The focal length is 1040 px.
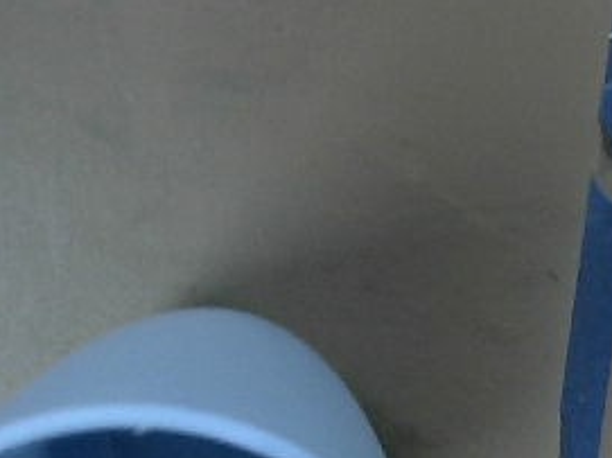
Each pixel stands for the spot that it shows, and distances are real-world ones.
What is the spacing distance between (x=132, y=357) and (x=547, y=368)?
9.6cm

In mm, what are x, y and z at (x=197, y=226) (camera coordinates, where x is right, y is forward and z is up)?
(-23, 221, 0)

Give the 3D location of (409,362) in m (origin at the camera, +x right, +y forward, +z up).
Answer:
(0.022, 0.222, -0.029)

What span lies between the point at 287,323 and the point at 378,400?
2.6 centimetres

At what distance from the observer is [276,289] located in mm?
222

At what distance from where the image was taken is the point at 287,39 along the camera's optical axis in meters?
0.215

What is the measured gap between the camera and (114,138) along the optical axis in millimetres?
220

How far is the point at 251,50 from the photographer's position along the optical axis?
0.707 feet

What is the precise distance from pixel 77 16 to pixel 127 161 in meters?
0.031

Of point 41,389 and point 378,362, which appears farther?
point 378,362

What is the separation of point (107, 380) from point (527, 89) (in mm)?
109

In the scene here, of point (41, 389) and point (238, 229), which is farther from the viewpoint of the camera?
point (238, 229)

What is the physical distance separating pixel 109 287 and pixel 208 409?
9.8cm

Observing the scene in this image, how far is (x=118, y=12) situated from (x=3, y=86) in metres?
0.028

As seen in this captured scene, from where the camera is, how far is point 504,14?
211 millimetres

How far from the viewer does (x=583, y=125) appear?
21.3 cm

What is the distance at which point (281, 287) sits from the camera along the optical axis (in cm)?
22.2

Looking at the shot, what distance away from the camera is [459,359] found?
221 mm

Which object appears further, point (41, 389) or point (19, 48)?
point (19, 48)

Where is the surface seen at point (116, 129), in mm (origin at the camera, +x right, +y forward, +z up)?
(-39, 220, 20)

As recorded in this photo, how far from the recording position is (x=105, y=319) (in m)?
0.225
